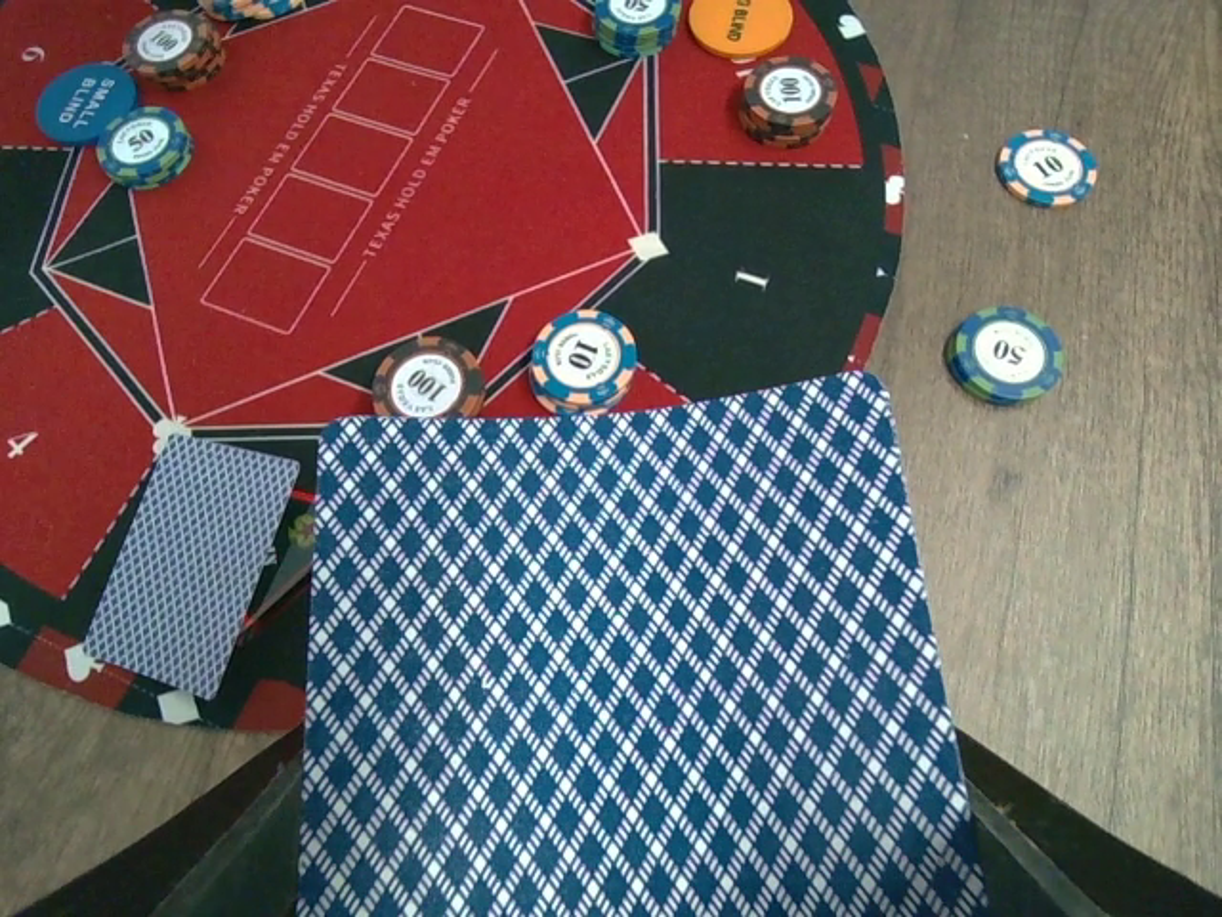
Comparing how far the brown chip at (430, 377) and the white chip at (1047, 169) are from the camera, the farther is the white chip.
The distance between the lens and the face-down card at (193, 564) is 10 inches.
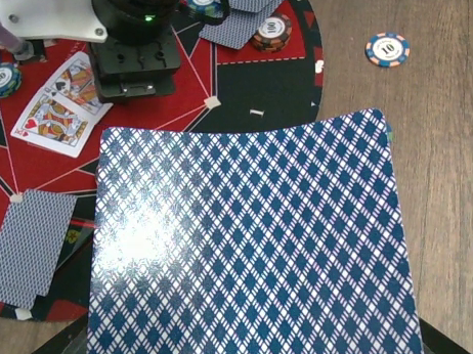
Comparing how far the loose chip and the blue-patterned playing card are from the camera, the farther is the loose chip.
